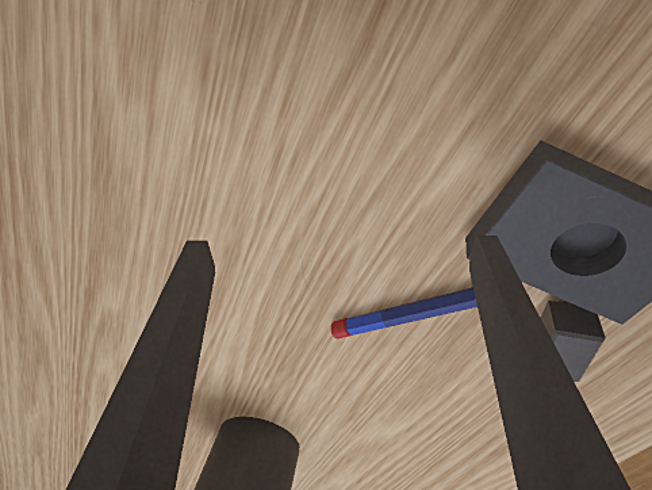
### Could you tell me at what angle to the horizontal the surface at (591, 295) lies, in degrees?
0 deg.

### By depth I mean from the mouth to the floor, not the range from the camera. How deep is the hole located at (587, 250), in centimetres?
1.0 cm.

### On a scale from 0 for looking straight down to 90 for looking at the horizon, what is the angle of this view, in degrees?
42 deg.

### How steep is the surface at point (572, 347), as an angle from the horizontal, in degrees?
0 deg.

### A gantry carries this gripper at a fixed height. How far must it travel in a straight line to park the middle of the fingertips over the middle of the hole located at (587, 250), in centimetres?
8.5 cm.

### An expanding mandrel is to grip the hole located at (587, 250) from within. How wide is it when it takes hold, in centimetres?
2.5 cm.

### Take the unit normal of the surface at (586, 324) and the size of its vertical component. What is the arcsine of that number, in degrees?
0 deg.

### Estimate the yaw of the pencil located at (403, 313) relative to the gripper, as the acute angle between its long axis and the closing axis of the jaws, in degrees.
29 deg.

